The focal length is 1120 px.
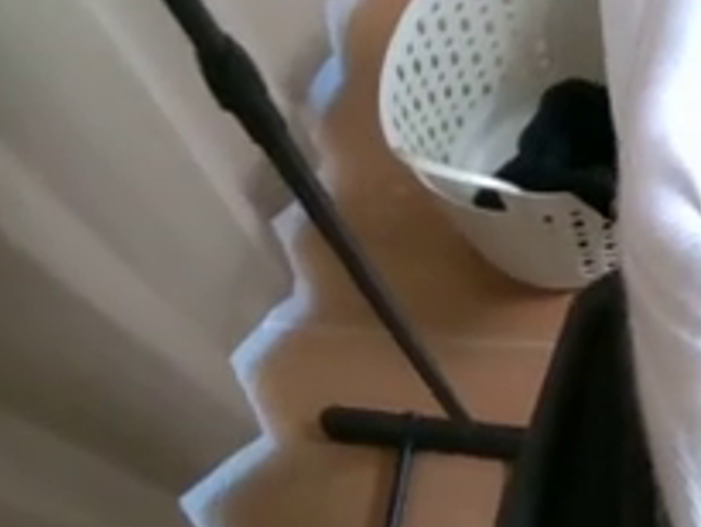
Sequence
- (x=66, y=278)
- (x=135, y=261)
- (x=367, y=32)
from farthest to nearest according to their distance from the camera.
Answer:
(x=367, y=32) > (x=135, y=261) > (x=66, y=278)

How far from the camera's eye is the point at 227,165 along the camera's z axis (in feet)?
4.728

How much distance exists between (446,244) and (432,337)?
0.141 metres

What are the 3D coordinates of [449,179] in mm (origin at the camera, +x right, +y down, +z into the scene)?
(104, -86, 1164)

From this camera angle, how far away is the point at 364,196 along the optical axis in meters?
1.673

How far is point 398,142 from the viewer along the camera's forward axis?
1356 millimetres

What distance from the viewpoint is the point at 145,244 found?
4.433 ft

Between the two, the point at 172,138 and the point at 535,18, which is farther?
the point at 535,18

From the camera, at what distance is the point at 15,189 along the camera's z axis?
1130 millimetres

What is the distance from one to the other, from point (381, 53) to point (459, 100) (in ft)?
0.888

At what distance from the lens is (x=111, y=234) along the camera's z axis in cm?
130.0

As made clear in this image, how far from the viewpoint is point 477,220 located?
130.4 cm

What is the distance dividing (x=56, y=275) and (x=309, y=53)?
2.150ft

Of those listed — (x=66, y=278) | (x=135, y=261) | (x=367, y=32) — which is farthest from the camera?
(x=367, y=32)

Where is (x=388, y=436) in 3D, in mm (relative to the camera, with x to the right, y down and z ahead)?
(51, 225, 1470)

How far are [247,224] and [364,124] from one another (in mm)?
326

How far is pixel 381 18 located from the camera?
1825mm

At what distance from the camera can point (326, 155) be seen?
5.652ft

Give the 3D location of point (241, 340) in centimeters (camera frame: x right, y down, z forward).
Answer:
(-14.0, 10.7, 158.5)

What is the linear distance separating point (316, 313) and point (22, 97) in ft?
1.955

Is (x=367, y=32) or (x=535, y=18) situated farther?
(x=367, y=32)

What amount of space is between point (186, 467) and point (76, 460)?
231 millimetres
